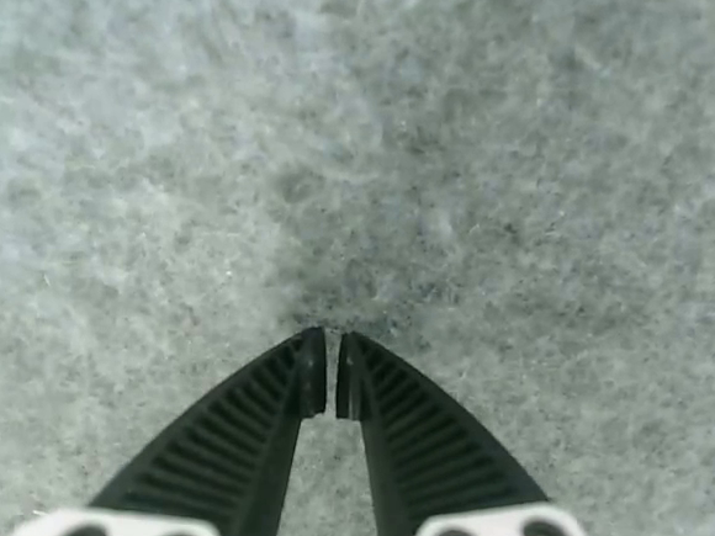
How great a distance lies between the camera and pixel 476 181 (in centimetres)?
11.7

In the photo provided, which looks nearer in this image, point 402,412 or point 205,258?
point 402,412

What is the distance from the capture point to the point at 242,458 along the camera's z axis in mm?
89

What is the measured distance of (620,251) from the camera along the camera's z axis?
0.396ft

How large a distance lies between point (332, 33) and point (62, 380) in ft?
0.323

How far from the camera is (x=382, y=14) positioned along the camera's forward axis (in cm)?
10.7

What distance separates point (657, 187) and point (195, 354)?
0.106 metres

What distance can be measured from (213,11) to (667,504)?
151 mm

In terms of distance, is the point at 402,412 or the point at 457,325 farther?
the point at 457,325

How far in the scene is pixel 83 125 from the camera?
0.114 metres

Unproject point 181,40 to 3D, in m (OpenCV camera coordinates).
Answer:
(-0.034, -0.045, 0.109)

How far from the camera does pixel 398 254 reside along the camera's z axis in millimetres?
121

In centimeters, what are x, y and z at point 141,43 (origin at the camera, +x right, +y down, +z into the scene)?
(-4.3, -4.4, 10.9)

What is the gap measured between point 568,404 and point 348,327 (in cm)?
5.4

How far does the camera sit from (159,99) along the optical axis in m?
0.112

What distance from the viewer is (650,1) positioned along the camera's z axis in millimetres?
107

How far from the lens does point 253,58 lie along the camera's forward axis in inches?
4.33

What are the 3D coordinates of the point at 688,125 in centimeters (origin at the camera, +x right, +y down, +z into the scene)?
(6.7, -2.9, 11.3)

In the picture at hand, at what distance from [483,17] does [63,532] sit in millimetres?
108

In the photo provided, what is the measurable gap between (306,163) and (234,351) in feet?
0.152
